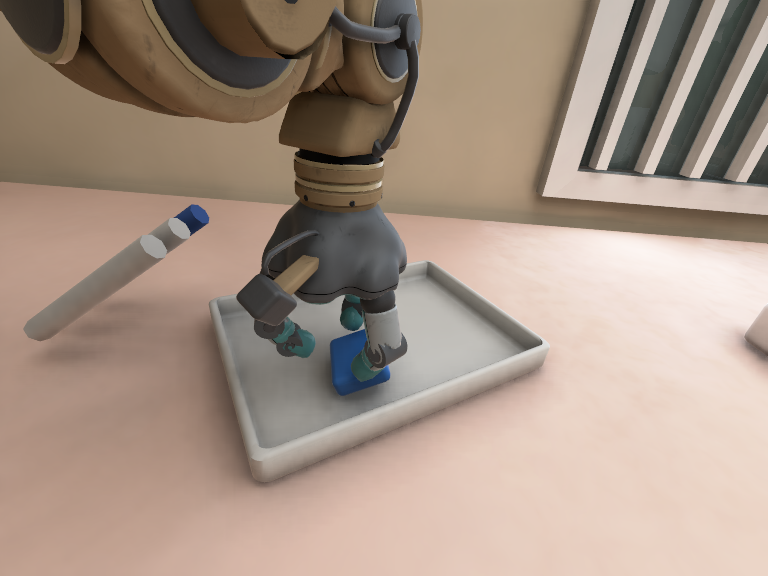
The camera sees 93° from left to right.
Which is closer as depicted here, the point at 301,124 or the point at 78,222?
the point at 301,124

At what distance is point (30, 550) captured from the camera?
20.8 centimetres

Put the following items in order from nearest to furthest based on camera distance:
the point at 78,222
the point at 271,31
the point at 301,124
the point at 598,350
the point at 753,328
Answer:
the point at 271,31
the point at 301,124
the point at 598,350
the point at 753,328
the point at 78,222

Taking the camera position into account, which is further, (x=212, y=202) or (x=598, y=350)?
(x=212, y=202)

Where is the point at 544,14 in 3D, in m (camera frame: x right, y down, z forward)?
(0.305, -0.520, 0.691)

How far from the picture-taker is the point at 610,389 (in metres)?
0.36

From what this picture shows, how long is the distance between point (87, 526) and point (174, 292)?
284mm

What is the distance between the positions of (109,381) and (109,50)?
310mm

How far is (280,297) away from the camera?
0.573ft

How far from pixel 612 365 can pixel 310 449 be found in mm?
336

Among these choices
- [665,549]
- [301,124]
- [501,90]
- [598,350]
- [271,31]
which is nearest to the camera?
[271,31]

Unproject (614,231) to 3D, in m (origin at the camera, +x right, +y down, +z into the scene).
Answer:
(0.519, -0.127, 0.818)

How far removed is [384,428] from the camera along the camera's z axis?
0.29 metres

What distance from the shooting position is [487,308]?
17.20 inches

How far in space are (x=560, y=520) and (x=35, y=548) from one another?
324mm

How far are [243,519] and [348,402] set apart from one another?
0.370 ft

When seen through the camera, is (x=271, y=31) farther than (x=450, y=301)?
No

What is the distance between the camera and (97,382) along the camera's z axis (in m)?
0.32

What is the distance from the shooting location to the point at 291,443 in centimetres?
24.8

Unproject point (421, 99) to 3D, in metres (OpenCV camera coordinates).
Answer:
(0.079, -0.396, 0.762)

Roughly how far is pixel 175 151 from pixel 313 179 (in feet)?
2.53

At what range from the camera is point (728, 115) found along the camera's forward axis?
72.2 centimetres

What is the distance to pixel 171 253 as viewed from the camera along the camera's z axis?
0.55m
